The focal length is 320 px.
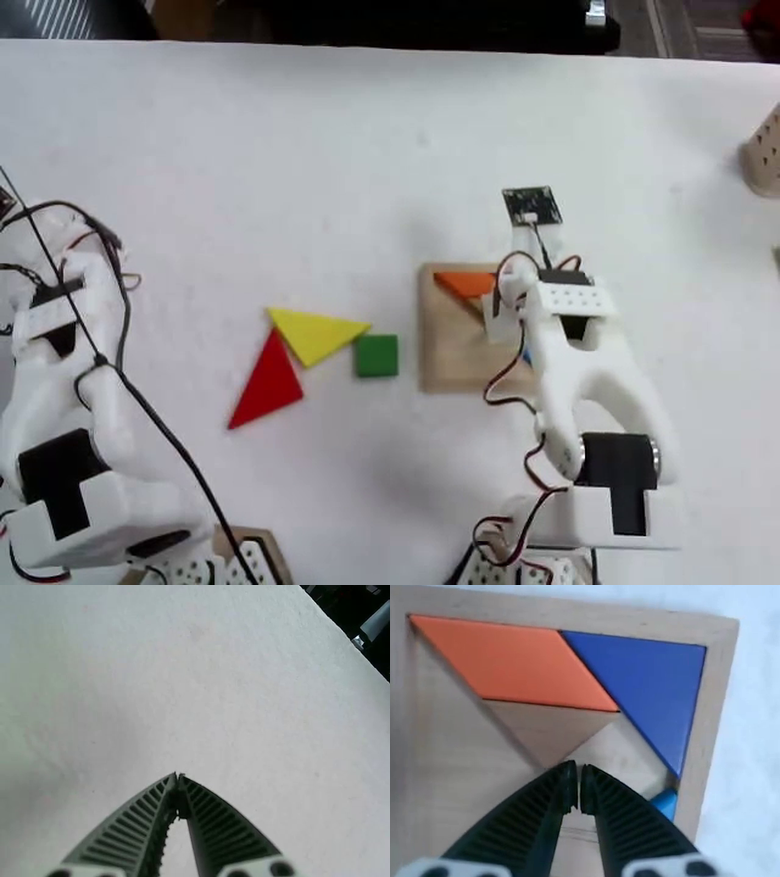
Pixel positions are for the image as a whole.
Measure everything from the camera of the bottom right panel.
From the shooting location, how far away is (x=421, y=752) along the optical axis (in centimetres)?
13.1

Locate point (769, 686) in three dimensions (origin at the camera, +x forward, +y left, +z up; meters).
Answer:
(0.120, -0.069, 0.017)

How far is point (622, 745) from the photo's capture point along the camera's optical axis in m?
0.127

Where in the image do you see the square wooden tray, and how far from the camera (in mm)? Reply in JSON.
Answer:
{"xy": [571, 610], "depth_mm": 110}

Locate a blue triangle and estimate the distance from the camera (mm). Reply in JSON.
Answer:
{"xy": [650, 684], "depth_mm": 115}

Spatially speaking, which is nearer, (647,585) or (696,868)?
(696,868)

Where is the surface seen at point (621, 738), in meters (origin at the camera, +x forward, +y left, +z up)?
(0.126, -0.014, -0.003)

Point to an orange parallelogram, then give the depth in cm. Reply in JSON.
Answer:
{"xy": [515, 659], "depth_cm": 11.6}

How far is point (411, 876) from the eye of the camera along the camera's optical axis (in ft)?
0.238

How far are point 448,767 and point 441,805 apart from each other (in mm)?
17

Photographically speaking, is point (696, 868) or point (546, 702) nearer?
point (696, 868)

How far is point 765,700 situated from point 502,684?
99mm

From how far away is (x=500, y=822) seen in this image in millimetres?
95

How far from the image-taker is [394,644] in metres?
0.116

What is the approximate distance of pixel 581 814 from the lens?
0.135 meters

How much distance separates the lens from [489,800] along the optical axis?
0.447 ft

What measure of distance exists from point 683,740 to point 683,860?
0.052m

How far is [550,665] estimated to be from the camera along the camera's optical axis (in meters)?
0.116

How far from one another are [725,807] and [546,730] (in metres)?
0.080
